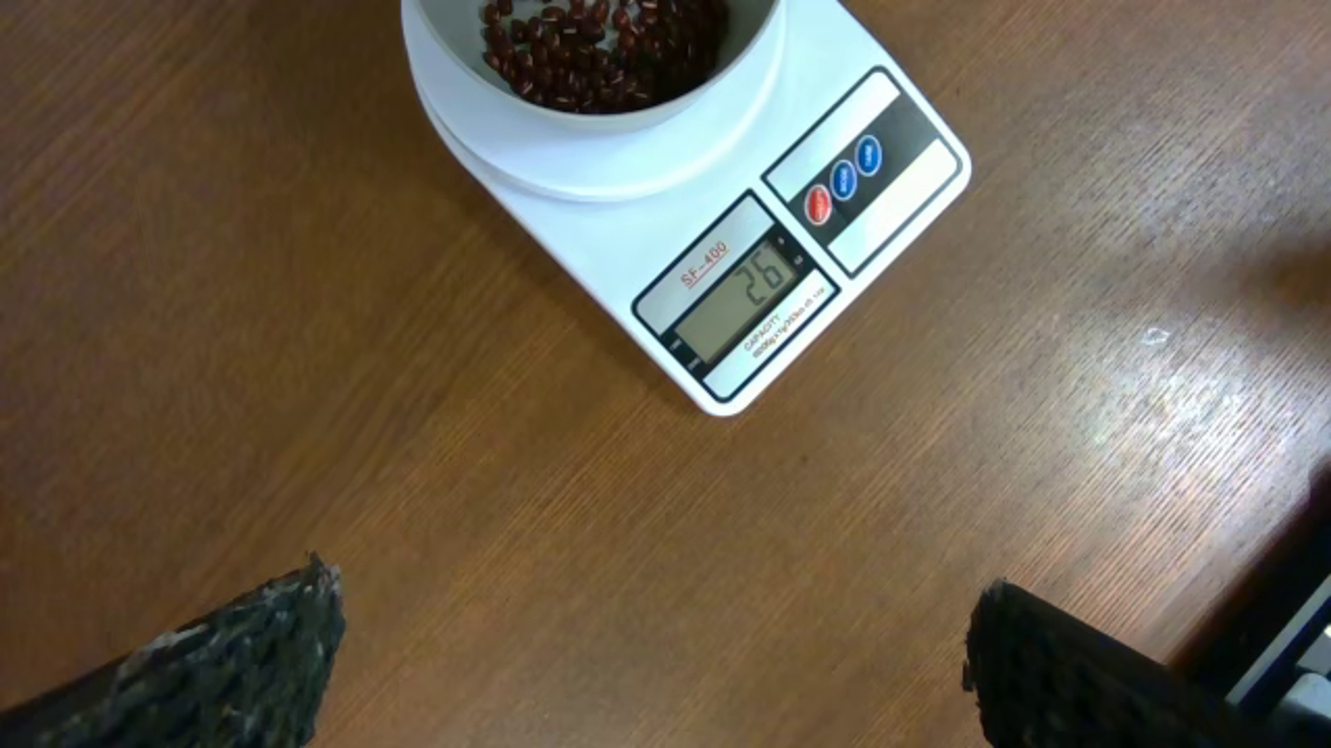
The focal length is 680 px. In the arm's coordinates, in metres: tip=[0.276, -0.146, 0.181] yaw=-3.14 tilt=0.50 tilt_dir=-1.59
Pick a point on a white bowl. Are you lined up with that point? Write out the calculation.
White bowl: at (454, 40)
Spot straight below the gripper: (657, 473)
Offset right in the picture ≈ -0.068 m
Offset up in the picture ≈ 0.145 m
Picture right, in the arm's axes = (cos(yaw), sin(yaw)) = (cos(-3.14), sin(-3.14)) = (-1.000, -0.002)
Picture up, in the arm's axes = (-sin(yaw), cos(yaw)) = (0.002, -1.000)
Move = offset right · picture right + offset up · picture up = -0.068 · (-1.000, -0.002) + 0.145 · (0.002, -1.000) = (0.068, -0.145) m
Target = tip + move = (0.276, -0.146) + (0.068, -0.145) = (0.344, -0.291) m
Distance to move = √(0.068² + (-0.145)²) = 0.160 m
Lined up (within 0.02 m)? 0.160 ≥ 0.02, so no
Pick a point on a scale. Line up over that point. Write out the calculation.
Scale: at (722, 219)
Spot straight below the gripper: (657, 473)
Offset right in the picture ≈ 0.024 m
Offset up in the picture ≈ 0.103 m
Picture right, in the arm's axes = (cos(yaw), sin(yaw)) = (cos(-3.14), sin(-3.14)) = (-1.000, -0.002)
Picture up, in the arm's axes = (-sin(yaw), cos(yaw)) = (0.002, -1.000)
Move = offset right · picture right + offset up · picture up = 0.024 · (-1.000, -0.002) + 0.103 · (0.002, -1.000) = (-0.024, -0.103) m
Target = tip + move = (0.276, -0.146) + (-0.024, -0.103) = (0.252, -0.249) m
Distance to move = √((-0.024)² + (-0.103)²) = 0.106 m
Lined up already (within 0.02 m)? 0.106 ≥ 0.02, so no
